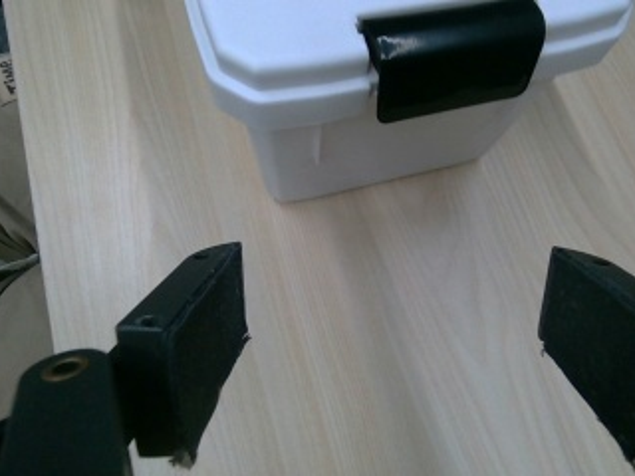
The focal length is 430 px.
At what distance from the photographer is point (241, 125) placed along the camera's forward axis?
301 millimetres

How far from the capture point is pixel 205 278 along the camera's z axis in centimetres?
8.3

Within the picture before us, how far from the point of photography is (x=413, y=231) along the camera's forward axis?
28.4cm

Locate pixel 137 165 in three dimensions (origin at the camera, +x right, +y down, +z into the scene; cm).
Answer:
(-11.7, -4.7, 29.1)

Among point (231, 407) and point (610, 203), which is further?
point (610, 203)

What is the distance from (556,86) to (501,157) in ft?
0.270

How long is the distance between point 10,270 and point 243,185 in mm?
254

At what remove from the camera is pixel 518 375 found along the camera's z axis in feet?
0.854

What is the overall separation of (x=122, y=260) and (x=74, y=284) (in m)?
0.030

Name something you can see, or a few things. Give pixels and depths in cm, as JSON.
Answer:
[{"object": "black latch", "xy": [455, 56], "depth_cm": 15.1}]

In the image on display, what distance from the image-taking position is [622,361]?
0.071m

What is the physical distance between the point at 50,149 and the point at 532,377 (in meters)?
0.342

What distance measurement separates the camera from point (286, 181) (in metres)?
0.243

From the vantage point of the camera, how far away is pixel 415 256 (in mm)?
279

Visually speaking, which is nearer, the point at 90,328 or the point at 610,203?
the point at 90,328

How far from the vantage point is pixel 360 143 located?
0.219 meters

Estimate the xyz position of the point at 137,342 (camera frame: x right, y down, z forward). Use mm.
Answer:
(-27, 16, 67)
